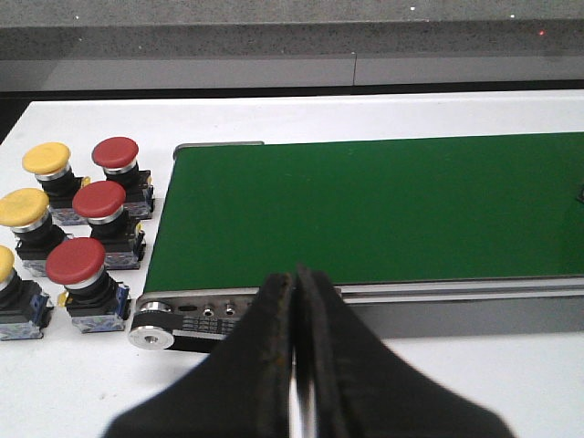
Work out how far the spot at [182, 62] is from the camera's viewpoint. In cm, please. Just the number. 55.1
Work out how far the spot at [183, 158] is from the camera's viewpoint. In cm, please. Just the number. 38.5
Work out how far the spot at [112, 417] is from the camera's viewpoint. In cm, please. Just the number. 30.0
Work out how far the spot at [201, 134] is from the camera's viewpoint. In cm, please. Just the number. 52.5
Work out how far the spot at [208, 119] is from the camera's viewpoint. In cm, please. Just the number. 54.7
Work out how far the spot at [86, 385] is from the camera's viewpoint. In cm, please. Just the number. 31.8
